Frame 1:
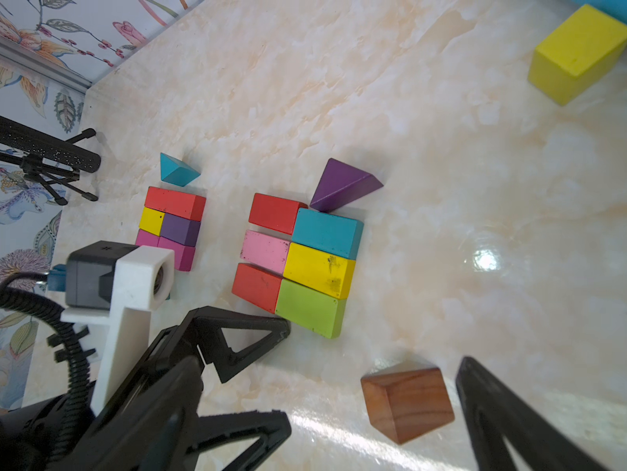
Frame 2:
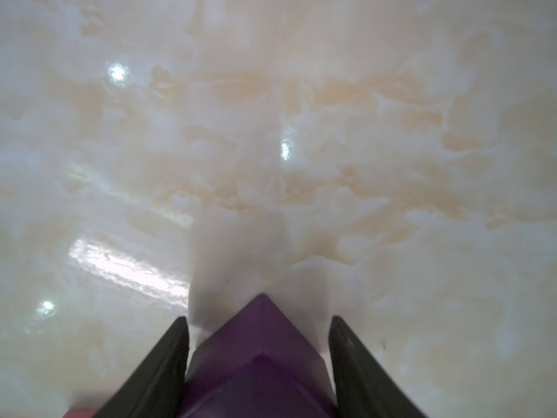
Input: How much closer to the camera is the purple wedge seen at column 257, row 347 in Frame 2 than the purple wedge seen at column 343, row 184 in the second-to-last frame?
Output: 12.6cm.
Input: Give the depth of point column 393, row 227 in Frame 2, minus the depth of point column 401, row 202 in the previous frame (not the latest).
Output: -10.6cm.
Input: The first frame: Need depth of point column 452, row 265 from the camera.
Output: ~18.0cm.
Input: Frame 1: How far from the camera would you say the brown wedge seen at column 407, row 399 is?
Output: ~16.5cm.
